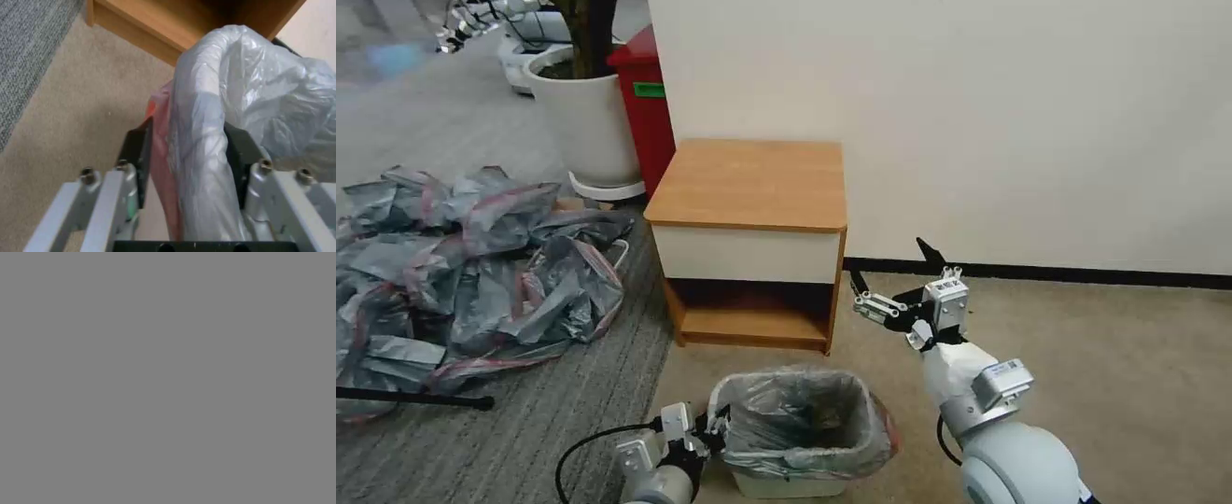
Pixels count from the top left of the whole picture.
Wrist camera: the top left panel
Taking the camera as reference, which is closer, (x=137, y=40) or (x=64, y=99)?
(x=64, y=99)

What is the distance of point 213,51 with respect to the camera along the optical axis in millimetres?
96

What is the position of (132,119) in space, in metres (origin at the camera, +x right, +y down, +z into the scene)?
(-0.081, -0.011, 0.383)

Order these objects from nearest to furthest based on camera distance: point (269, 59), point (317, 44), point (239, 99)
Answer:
1. point (269, 59)
2. point (239, 99)
3. point (317, 44)

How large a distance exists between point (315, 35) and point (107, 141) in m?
0.857

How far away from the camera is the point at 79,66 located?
373mm

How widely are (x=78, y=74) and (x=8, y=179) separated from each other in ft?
0.610

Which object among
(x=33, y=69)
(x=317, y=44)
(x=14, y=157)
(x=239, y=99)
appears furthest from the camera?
(x=317, y=44)

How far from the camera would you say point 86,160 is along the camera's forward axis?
0.318m

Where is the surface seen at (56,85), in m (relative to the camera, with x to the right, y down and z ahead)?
(-0.225, -0.061, 0.340)

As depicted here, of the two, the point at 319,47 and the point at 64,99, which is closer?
the point at 64,99

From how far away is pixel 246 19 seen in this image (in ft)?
1.535

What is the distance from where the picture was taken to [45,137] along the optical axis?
30.3cm

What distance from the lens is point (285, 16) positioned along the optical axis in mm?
338

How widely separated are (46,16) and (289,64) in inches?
18.53

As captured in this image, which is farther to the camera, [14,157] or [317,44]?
[317,44]

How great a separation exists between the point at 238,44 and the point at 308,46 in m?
0.865

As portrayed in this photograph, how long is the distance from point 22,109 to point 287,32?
894mm

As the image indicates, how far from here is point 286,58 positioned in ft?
0.374

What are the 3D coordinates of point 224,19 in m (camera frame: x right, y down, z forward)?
(0.174, -0.252, 0.540)

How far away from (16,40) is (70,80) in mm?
114

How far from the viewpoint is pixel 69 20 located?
0.402 m

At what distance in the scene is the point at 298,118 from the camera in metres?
0.142
